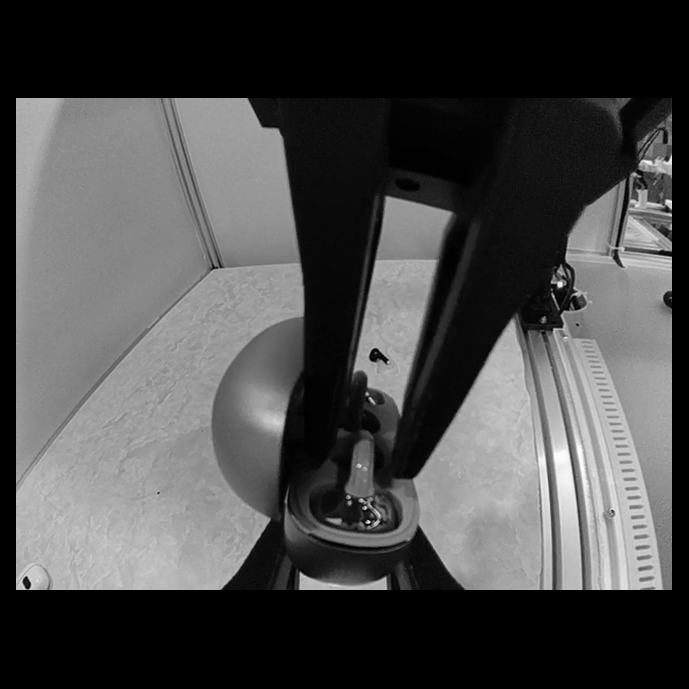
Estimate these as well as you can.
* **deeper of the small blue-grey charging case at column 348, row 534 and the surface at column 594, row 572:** the surface at column 594, row 572
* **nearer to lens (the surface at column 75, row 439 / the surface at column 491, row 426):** the surface at column 491, row 426
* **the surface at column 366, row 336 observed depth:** 21.0 in
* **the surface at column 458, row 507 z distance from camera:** 11.6 in
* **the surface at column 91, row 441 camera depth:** 17.0 in
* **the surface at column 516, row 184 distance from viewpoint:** 1.7 in
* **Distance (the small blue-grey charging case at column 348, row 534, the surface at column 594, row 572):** 12.5 in
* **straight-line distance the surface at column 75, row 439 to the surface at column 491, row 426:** 23.9 in
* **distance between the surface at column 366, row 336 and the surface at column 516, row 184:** 19.3 in
